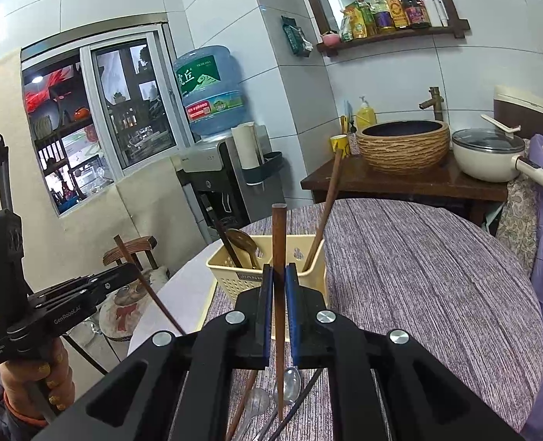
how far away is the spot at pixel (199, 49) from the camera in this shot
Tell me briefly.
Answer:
728 mm.
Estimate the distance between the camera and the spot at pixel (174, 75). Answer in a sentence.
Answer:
It's about 961 mm away.
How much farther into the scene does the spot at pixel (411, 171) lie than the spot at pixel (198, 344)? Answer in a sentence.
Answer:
The gap is 618 mm.
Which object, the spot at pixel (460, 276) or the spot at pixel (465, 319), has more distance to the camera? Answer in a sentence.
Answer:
The spot at pixel (460, 276) is further away.
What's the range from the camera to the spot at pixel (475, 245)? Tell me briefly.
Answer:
341 mm or so.
